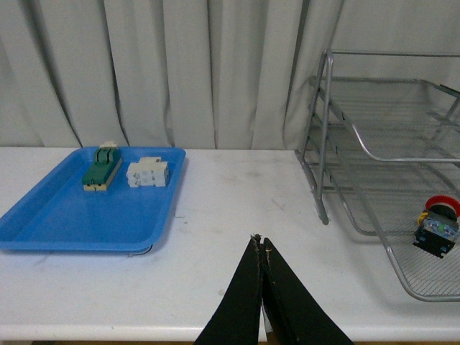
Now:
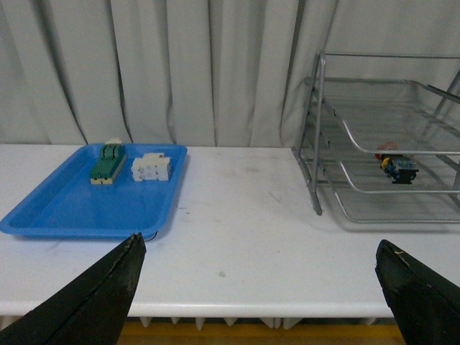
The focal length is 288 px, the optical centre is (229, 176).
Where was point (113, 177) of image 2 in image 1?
[108, 183]
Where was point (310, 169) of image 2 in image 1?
[314, 174]
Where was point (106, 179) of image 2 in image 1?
[99, 185]
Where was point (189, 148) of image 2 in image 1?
[188, 151]
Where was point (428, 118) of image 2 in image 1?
[440, 120]
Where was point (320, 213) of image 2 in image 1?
[326, 223]
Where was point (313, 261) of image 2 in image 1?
[320, 278]
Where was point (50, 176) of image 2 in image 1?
[40, 183]
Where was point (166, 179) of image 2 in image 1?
[163, 185]
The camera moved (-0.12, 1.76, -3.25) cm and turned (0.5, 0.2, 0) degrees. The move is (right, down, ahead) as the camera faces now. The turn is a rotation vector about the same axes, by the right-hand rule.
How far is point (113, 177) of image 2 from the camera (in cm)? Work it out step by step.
In image 1: (108, 183)
Lens distortion: small
Corrected for the turn = (108, 183) rotated by (-0.5, -0.2, 0) degrees = (107, 186)
Disparity in y = 186 - 177 = 9 px, too small to triangulate
Depth by eye ~ 60.9 cm
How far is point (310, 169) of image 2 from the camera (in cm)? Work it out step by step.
In image 1: (314, 174)
Lens distortion: small
Corrected for the turn = (314, 174) rotated by (-0.5, -0.2, 0) degrees = (313, 177)
Disparity in y = 177 - 169 = 8 px, too small to triangulate
Depth by eye ~ 66.5 cm
